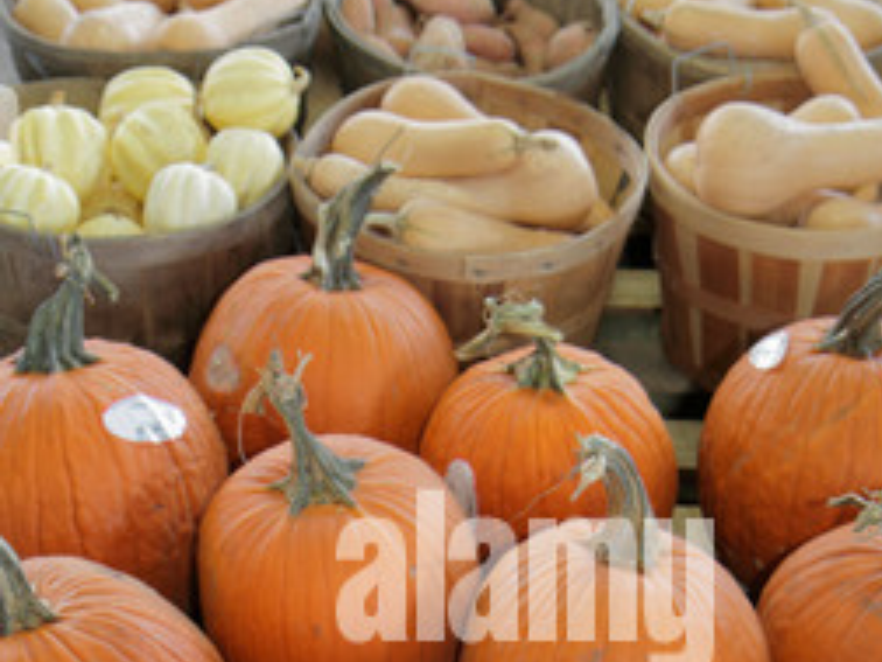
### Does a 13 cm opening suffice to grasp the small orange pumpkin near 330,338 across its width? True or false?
false

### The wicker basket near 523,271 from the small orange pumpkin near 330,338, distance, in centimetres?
20 cm

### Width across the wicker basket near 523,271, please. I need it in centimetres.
29 cm

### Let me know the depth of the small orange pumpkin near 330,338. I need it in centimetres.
194 cm

